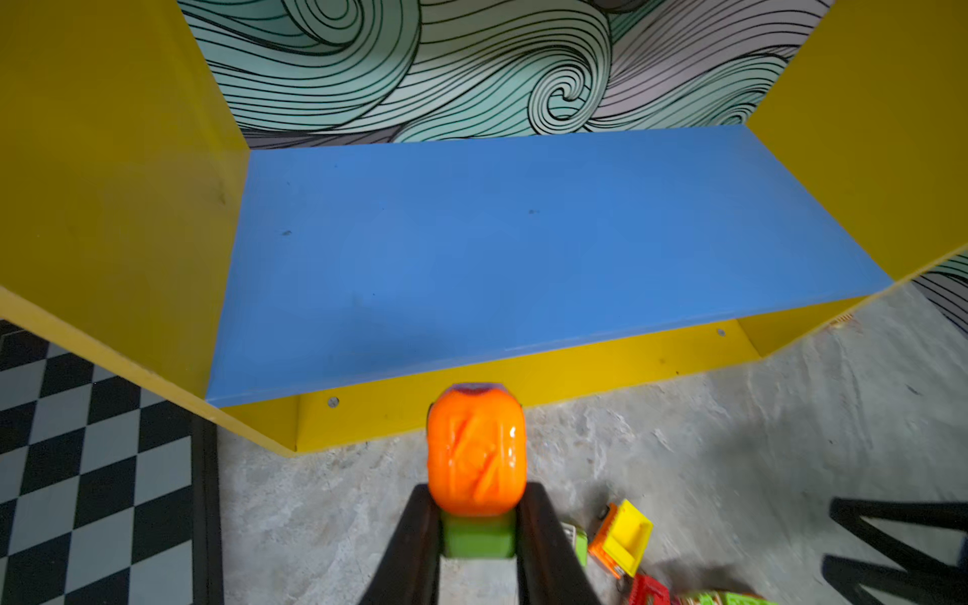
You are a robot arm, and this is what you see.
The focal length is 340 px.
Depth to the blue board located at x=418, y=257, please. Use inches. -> 9.4 inches.
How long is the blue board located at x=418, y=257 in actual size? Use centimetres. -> 47.9 centimetres.
